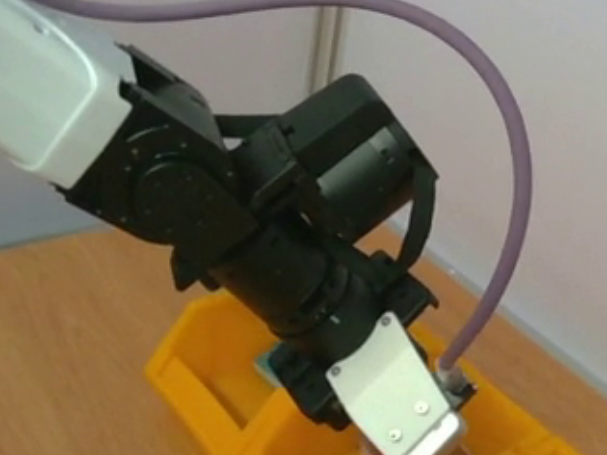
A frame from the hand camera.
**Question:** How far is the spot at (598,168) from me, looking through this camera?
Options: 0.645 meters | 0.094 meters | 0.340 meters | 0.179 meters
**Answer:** 0.645 meters

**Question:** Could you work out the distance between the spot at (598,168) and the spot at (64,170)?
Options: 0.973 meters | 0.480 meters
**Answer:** 0.480 meters

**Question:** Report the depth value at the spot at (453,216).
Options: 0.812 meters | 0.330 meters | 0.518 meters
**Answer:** 0.812 meters

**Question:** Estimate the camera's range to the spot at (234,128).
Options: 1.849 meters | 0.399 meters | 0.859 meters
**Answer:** 0.399 meters

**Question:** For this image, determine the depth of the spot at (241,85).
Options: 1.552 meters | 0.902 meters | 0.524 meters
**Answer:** 0.902 meters

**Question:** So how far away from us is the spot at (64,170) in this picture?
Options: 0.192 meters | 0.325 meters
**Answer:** 0.325 meters

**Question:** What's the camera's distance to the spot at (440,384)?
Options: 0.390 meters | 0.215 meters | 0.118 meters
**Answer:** 0.390 meters

